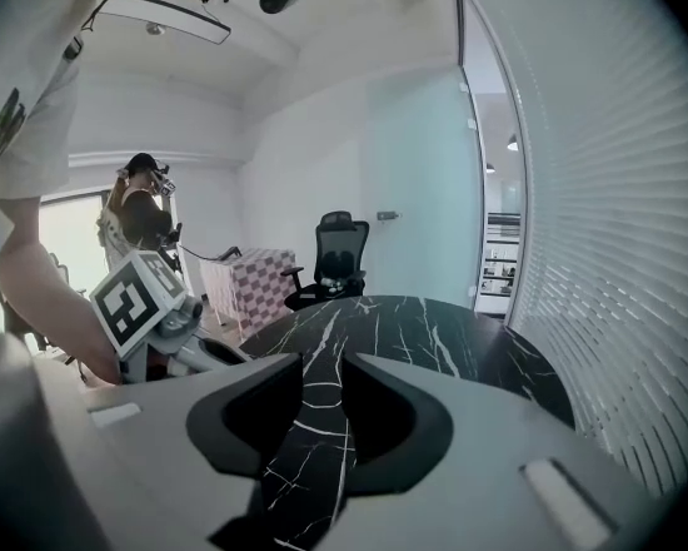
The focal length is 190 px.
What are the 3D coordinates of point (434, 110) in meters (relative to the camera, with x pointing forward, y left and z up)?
(1.229, -0.821, 1.392)

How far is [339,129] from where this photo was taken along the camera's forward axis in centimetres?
163.1

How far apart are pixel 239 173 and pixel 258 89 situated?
1.353 metres

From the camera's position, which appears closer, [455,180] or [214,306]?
[455,180]

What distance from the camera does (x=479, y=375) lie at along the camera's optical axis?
0.344m

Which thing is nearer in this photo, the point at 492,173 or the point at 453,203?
the point at 453,203

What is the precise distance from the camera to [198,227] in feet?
7.131

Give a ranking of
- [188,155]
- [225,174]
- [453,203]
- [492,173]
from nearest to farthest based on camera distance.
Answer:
[453,203]
[188,155]
[492,173]
[225,174]

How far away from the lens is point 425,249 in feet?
5.451

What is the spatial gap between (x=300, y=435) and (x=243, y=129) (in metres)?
3.483

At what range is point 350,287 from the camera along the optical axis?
1511 mm

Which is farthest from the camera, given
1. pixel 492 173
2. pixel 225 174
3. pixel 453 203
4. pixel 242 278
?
pixel 225 174

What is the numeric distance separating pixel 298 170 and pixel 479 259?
6.902 ft

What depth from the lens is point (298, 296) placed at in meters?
1.496

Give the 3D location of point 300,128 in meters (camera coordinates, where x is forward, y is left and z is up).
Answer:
(1.810, 0.477, 1.719)

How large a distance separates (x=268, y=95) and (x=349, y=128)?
5.009ft

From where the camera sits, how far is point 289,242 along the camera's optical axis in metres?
2.340

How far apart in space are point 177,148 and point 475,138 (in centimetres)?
327.7

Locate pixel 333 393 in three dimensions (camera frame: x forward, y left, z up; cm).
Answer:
(35.0, 1.8, -23.7)

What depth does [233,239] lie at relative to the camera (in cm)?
265.4

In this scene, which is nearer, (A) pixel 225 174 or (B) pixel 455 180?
(B) pixel 455 180

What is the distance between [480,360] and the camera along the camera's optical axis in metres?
0.382

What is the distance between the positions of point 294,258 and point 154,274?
1.648m
